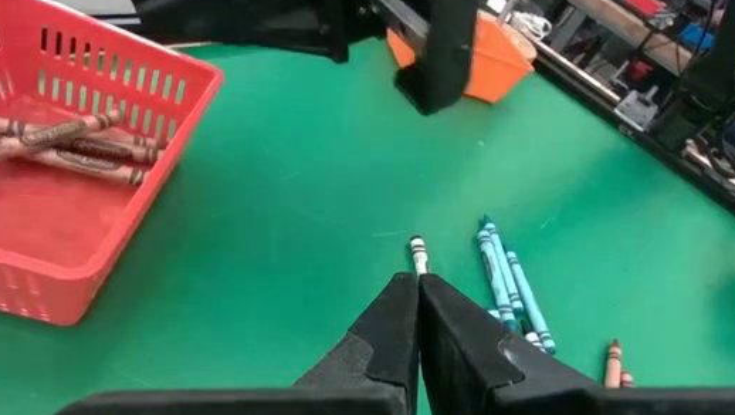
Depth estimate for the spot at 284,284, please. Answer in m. 0.246
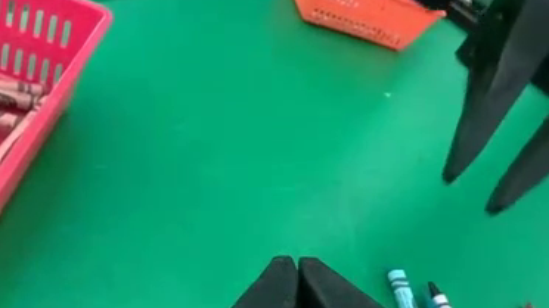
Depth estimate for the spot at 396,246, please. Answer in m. 0.302
